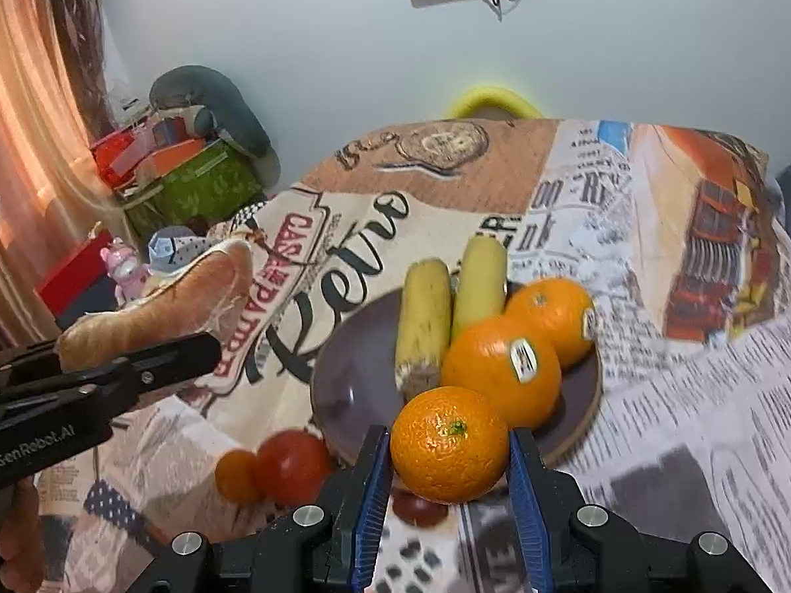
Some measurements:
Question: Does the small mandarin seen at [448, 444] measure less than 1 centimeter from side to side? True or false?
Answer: false

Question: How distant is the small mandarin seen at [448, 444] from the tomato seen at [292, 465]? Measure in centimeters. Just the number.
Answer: 14.9

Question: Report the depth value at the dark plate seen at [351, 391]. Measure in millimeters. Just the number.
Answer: 277

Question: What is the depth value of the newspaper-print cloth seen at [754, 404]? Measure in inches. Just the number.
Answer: 8.4

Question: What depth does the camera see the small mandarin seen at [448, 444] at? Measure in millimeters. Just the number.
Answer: 101

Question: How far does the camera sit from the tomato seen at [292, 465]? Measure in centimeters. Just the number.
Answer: 21.3

